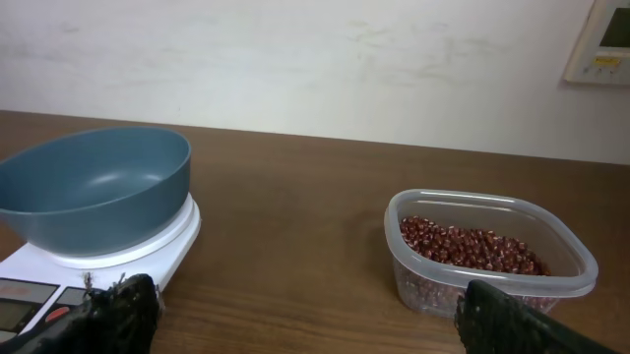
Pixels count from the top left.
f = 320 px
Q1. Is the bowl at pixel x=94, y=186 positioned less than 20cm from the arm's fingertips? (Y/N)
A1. N

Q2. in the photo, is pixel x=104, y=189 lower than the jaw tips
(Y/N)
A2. N.

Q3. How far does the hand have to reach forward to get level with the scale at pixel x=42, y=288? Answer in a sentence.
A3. Measured along the approach axis, the fingertips are short of the scale at pixel x=42, y=288 by 0.131m.

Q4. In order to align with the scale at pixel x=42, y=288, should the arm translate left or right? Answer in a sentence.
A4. In the photo, the scale at pixel x=42, y=288 is found to the left of the gripper.

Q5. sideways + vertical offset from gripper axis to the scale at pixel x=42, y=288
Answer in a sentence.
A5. To line the gripper up with the scale at pixel x=42, y=288 in its own frame, it should move 0.229m left and 0.127m down.

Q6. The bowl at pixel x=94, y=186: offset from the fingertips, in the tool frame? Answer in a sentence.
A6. Using the gripper's own axes, the move from the fingertips to the bowl at pixel x=94, y=186 is 0.247m left, 0.088m down and 0.247m forward.

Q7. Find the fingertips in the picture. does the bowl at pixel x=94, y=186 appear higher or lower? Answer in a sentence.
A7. In the picture, the bowl at pixel x=94, y=186 appears higher than the fingertips.

